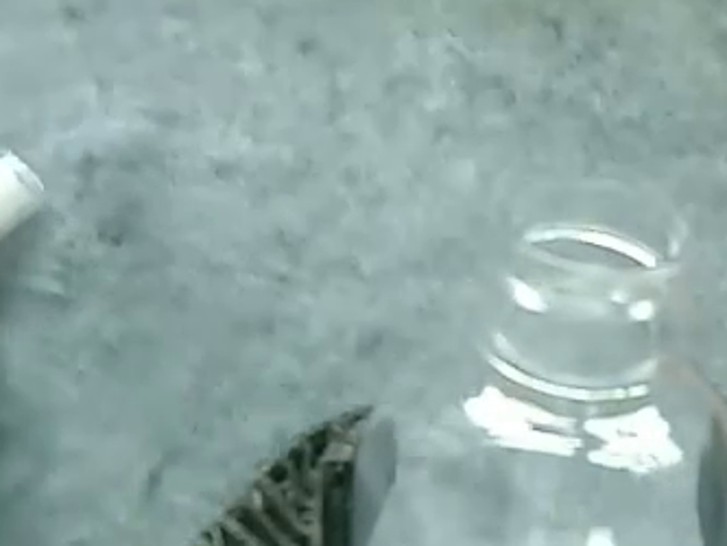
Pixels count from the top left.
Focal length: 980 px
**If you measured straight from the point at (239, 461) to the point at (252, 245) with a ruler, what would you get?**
~5.3 centimeters

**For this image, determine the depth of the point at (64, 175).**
It's roughly 26.9 centimeters from the lens.

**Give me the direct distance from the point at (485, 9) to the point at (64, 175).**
Around 11.8 centimeters.

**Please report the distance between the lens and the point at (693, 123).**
That's 24.0 centimeters.

